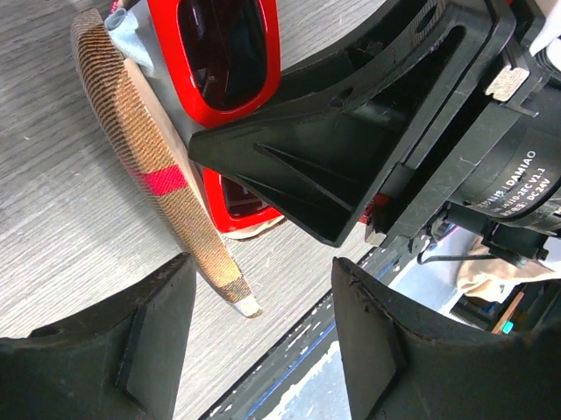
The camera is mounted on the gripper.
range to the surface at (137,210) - 19.9 centimeters
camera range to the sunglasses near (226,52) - 15.7 centimeters
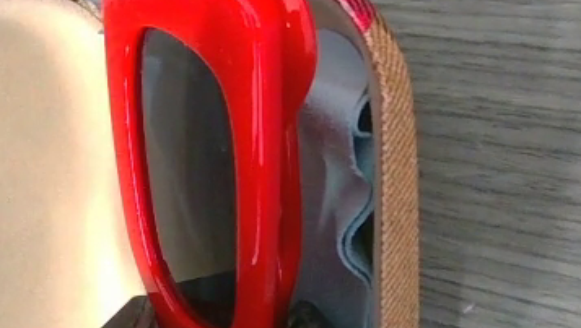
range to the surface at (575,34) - 11.5 centimeters
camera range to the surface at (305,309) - 12.6 centimeters
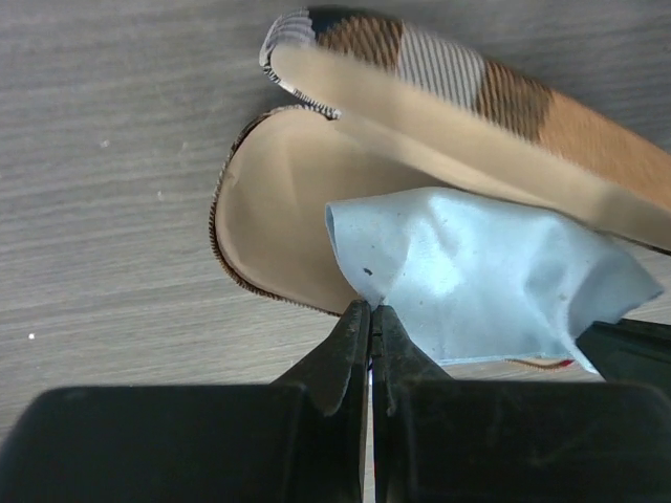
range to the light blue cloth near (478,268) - 15.2 centimeters
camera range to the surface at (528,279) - 15.4 centimeters
